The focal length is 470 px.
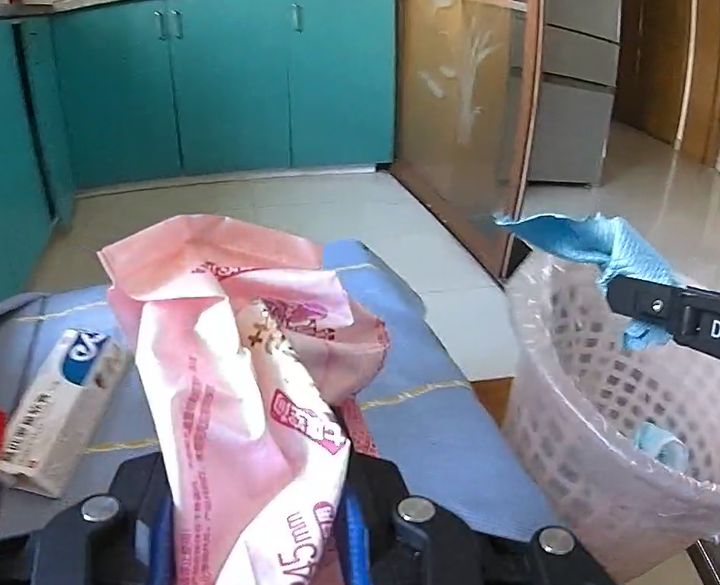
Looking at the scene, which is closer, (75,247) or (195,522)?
(195,522)

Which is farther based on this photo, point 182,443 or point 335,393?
point 335,393

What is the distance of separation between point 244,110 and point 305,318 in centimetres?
170.3

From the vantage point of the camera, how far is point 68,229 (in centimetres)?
138.8

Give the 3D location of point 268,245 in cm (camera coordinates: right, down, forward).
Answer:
(-2.8, -1.5, 14.4)

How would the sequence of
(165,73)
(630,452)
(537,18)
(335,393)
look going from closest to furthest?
(335,393) → (630,452) → (537,18) → (165,73)

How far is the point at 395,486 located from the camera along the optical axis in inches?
3.57

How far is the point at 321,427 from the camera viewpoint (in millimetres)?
96

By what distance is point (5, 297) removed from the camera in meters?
0.910

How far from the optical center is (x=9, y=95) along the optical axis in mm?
930

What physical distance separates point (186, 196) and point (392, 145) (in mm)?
859

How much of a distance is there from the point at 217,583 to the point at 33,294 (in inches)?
16.39

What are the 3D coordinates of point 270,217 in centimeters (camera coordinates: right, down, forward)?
(-29.2, -24.8, 153.1)

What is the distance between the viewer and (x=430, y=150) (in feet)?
5.388

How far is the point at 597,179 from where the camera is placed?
2.148 meters

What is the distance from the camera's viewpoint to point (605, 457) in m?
0.224

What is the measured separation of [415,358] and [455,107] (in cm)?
128.1

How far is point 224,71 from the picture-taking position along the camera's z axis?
152.8 cm

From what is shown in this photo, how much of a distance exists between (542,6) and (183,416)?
46.46 inches

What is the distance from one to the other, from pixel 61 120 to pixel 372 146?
1211mm

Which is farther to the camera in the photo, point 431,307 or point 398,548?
point 431,307

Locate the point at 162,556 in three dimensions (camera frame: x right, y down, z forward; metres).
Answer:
(-0.031, 0.044, 0.065)

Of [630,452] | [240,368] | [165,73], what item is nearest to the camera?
[240,368]
